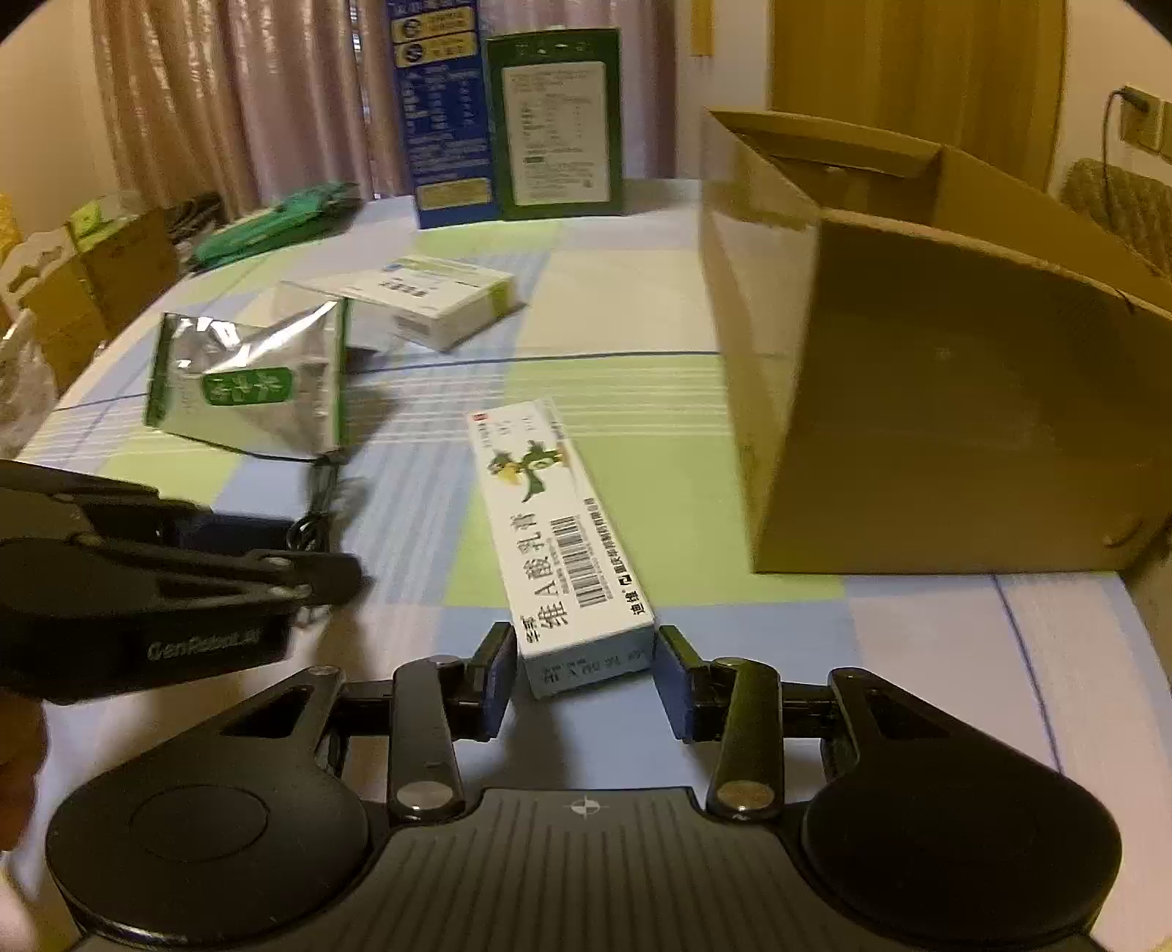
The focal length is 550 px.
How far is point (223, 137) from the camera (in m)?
1.061
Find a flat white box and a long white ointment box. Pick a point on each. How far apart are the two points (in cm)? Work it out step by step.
Flat white box: pixel (440, 299), depth ≈ 31.7 cm
Long white ointment box: pixel (557, 543), depth ≈ 16.0 cm
Offset across the image ≈ 16.1 cm
Depth offset = 31.7 - 16.0 = 15.7 cm
Distance = sqrt(offset across the image^2 + depth offset^2) = sqrt(16.1^2 + 15.7^2) = 22.5 cm
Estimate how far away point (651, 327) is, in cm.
32.5
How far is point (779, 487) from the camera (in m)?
0.160
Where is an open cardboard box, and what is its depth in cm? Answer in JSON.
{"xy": [916, 380], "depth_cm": 12.1}
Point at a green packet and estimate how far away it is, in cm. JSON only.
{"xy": [272, 219], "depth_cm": 51.0}
